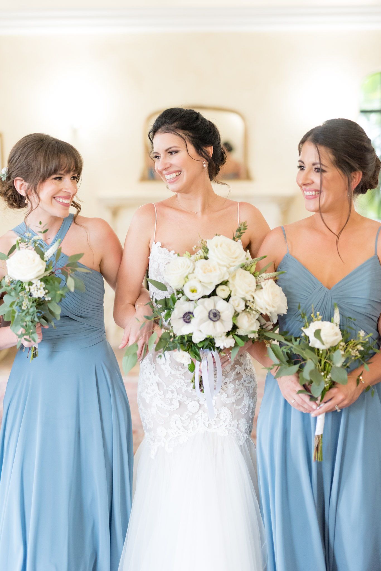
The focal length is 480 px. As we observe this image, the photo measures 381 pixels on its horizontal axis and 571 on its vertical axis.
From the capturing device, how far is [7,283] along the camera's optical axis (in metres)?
1.84

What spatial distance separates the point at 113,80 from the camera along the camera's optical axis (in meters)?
7.86

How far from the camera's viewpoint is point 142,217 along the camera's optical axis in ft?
7.52

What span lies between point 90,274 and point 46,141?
2.00 ft

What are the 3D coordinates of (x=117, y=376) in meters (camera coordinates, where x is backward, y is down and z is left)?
(-2.29, 0.43, 0.35)

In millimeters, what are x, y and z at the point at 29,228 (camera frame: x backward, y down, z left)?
(-2215, -262, 736)

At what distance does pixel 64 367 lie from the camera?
2145mm

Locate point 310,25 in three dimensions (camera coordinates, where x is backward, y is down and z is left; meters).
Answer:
(-7.71, -4.14, -1.91)

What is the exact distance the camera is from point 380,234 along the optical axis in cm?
201

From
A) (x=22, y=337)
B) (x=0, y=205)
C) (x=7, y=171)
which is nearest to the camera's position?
(x=22, y=337)

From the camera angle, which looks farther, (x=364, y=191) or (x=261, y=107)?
(x=261, y=107)

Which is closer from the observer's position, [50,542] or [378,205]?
[50,542]

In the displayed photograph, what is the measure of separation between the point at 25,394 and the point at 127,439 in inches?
20.2

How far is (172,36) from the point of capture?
772cm

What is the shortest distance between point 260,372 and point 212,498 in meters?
5.20

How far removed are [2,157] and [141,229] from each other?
665cm

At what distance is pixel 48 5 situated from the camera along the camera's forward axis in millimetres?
7312

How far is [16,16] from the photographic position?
7.50 meters

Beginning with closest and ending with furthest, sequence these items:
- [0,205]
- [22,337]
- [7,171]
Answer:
[22,337] → [7,171] → [0,205]

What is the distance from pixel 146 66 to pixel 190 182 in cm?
633

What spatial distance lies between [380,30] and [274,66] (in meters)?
1.78

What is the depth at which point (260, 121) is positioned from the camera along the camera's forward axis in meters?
7.91

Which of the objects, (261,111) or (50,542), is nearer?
(50,542)
